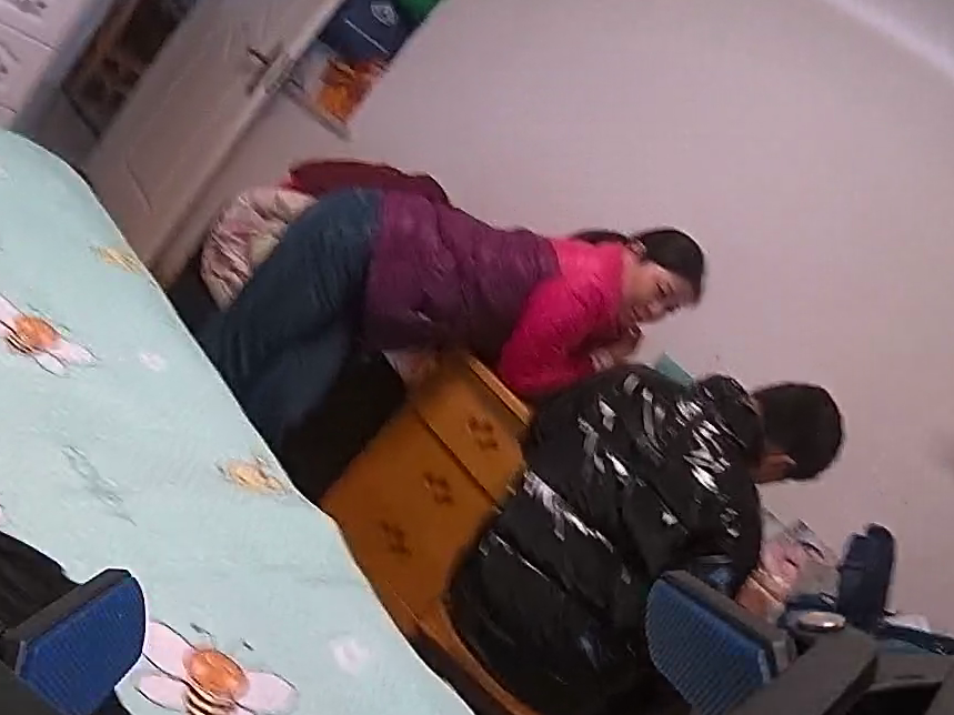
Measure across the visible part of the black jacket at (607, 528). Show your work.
Actual span: about 57.2 cm
Edges: (480, 657), (744, 391)
Span in the image = sqrt((744 - 480)^2 + (657 - 391)^2) = 375 px
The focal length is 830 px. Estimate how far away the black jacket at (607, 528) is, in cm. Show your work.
Distance = focal length * actual span / span in the image = 830 * 57.2 / 375 = 126.6 cm
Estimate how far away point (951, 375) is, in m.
1.618
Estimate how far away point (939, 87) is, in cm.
171.8
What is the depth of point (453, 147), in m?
2.531
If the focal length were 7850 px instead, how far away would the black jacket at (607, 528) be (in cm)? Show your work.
Distance = focal length * actual span / span in the image = 7850 * 57.2 / 375 = 1197.4 cm
